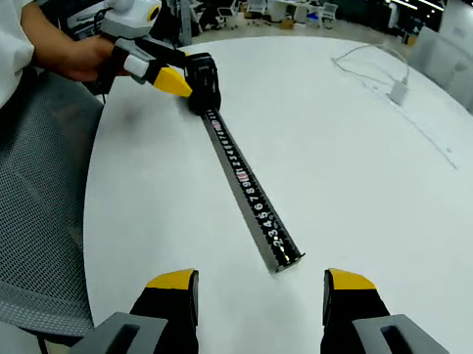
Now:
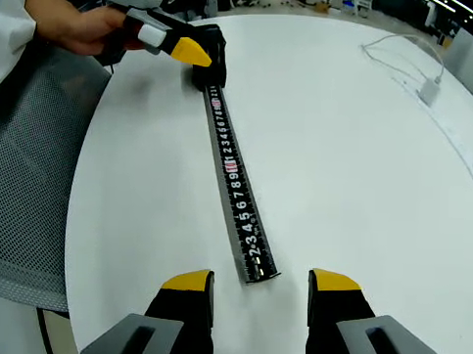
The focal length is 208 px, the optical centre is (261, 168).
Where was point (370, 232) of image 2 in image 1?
[366, 216]
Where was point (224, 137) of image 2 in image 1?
[231, 153]
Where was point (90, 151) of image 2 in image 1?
[96, 176]
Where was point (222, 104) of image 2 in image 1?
[222, 125]
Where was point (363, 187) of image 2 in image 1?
[353, 181]
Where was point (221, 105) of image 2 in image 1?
[221, 126]
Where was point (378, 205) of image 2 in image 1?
[368, 194]
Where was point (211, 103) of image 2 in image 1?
[212, 125]
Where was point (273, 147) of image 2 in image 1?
[272, 157]
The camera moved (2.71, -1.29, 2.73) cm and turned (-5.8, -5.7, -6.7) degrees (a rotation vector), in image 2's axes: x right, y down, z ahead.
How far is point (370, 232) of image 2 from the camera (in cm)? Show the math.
In image 1: (366, 216)
Lens distortion: too large to triangulate
Depth by eye: about 17.0 cm
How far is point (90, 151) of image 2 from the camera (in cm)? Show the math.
In image 1: (96, 176)
Lens distortion: too large to triangulate
Depth by eye: about 19.6 cm
